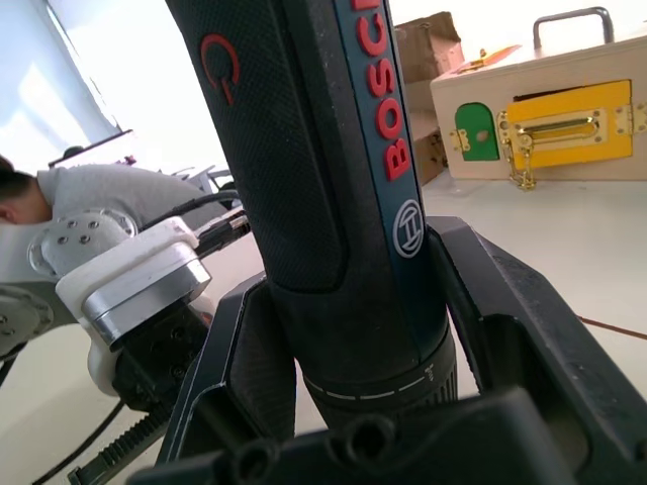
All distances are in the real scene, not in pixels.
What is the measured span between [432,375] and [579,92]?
38.1 centimetres

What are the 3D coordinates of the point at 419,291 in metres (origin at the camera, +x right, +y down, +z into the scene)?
(0.017, 0.010, 0.074)

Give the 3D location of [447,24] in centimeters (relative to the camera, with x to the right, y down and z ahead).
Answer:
(18.8, -33.2, 61.0)

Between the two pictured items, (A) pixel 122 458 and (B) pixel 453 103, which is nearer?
(A) pixel 122 458

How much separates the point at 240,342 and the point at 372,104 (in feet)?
0.147

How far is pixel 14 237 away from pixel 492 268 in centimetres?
25.9

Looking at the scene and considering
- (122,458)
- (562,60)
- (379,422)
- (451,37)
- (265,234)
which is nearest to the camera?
(379,422)

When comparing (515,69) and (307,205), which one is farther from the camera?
(515,69)

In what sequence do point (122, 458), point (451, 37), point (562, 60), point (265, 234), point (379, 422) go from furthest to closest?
point (451, 37), point (562, 60), point (122, 458), point (265, 234), point (379, 422)

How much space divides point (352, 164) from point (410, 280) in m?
0.025

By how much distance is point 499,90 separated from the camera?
0.415 meters

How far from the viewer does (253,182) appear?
6.6 cm

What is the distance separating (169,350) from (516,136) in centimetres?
38.5

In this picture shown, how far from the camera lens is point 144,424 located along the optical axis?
16.3 cm

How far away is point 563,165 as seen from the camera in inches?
15.78

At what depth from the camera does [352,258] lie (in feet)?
0.219

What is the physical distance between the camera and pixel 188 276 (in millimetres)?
145

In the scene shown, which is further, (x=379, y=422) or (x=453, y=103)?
(x=453, y=103)

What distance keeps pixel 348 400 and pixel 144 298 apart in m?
0.091

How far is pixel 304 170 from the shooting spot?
0.201 ft

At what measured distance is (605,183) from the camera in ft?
1.269

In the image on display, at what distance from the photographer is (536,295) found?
0.061 metres

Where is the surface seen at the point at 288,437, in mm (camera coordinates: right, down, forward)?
(-7, 36, 72)
